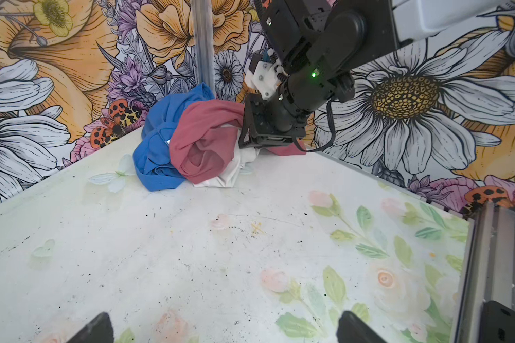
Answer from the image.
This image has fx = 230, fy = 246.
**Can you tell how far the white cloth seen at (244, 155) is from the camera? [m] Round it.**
0.47 metres

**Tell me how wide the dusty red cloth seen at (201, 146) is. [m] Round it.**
0.12 metres

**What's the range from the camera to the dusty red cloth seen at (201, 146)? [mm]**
448 millimetres

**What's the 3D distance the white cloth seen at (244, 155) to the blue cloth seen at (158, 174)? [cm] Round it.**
18 centimetres

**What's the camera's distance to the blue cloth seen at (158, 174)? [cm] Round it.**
45 centimetres

